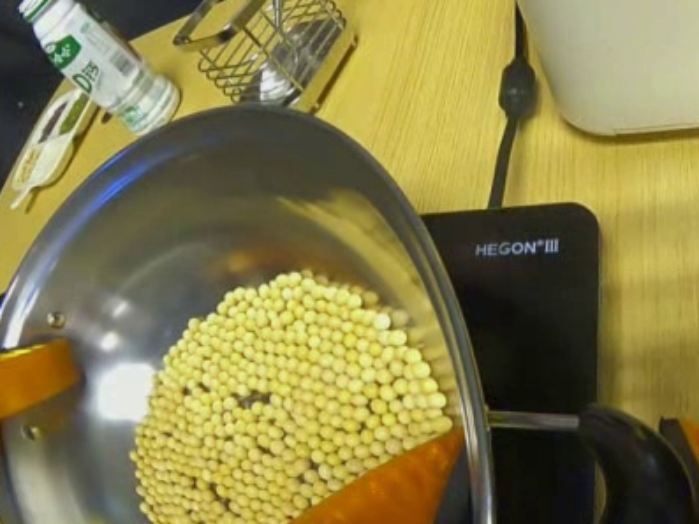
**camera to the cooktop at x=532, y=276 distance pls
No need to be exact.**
20 centimetres

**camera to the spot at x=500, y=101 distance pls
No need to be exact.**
29 centimetres

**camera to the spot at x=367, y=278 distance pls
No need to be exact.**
22 centimetres

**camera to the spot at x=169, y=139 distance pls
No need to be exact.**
23 centimetres

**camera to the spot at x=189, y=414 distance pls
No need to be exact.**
25 centimetres

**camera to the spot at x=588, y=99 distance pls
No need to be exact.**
23 centimetres

